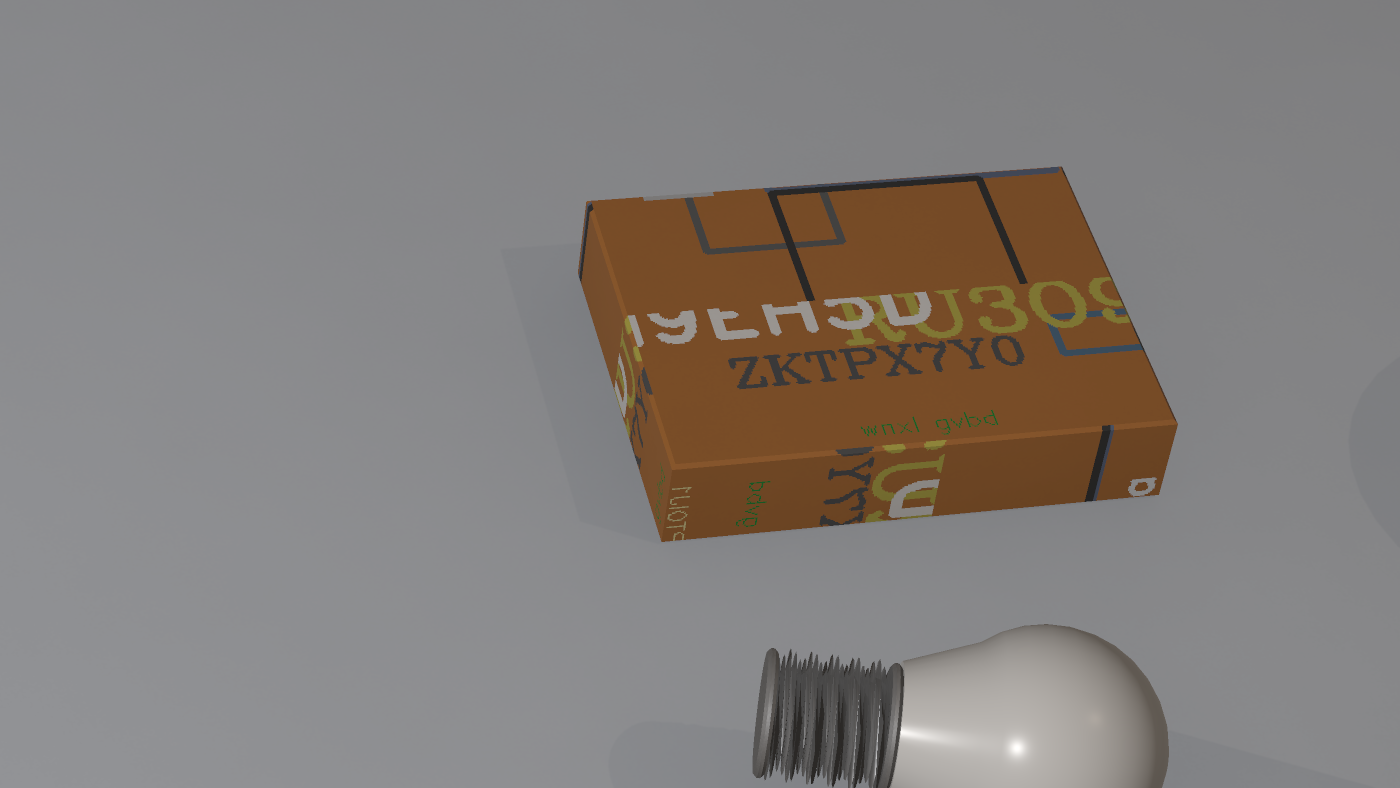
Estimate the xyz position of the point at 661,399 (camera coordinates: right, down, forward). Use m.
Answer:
(-0.008, 0.001, 0.810)

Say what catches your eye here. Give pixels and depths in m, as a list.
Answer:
- box (870, 352): 0.828 m

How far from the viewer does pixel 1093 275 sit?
33.60 inches

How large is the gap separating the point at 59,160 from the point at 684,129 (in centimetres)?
14.4

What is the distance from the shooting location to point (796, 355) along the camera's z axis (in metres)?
0.825

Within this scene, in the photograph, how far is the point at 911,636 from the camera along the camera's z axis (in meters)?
0.801

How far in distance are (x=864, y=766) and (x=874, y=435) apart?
9.1 centimetres

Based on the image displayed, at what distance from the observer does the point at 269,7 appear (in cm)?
92.5

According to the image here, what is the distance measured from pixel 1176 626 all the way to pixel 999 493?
0.154 feet

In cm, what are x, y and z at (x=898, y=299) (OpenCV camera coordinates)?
(4.3, -2.0, 84.1)

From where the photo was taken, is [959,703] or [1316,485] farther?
[1316,485]

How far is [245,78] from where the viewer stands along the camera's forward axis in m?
0.905

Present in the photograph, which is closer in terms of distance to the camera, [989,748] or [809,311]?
[989,748]

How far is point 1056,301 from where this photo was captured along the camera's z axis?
0.846m

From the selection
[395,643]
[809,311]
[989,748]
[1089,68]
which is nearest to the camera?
[989,748]

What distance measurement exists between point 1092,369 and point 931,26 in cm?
14.6

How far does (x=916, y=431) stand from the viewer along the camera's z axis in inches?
31.96

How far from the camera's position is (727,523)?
2.665 feet
